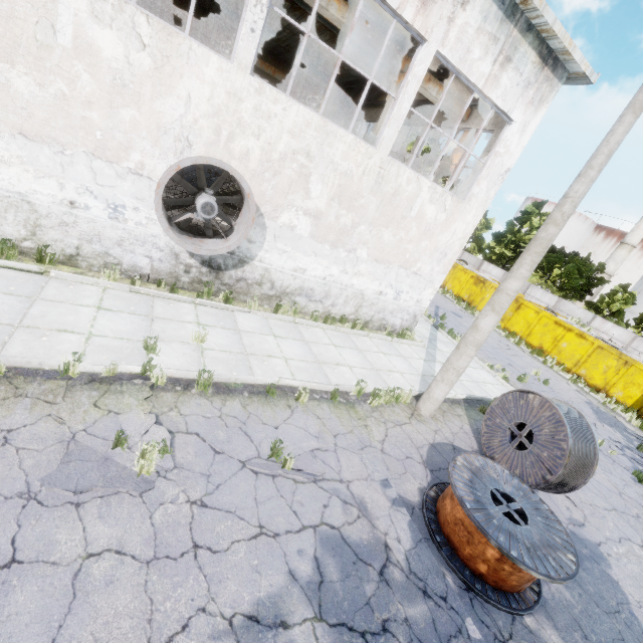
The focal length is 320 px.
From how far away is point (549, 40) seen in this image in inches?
355

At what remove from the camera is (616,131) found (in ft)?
19.3

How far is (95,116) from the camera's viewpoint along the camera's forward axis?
6.41 m

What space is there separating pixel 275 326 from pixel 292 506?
17.8ft

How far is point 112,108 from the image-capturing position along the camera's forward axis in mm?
6438

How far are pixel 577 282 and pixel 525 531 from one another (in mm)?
31756

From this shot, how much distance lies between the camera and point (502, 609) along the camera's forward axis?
14.8ft

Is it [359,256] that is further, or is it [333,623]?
[359,256]

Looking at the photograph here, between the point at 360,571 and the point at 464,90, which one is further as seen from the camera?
the point at 464,90

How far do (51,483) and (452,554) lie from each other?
547 cm

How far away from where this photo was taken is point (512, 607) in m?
4.59

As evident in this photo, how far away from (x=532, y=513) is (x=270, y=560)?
431cm

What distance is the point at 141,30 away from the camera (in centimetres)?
604

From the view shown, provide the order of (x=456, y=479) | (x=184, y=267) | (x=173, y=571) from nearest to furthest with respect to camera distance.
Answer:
(x=173, y=571), (x=456, y=479), (x=184, y=267)

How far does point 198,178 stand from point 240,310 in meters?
3.52

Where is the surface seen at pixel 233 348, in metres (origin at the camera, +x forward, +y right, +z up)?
(7.46, -2.04, -0.62)

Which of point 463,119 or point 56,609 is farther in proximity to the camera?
point 463,119

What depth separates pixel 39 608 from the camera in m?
2.79

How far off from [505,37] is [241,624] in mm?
13254

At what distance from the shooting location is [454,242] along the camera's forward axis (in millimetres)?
11734

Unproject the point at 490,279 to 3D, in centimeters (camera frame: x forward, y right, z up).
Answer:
(2822, 1486, 366)

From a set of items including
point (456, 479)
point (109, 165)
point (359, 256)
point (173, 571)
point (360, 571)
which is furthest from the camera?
point (359, 256)

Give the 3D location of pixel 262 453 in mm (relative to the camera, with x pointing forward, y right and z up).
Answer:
(5180, -947, -2129)
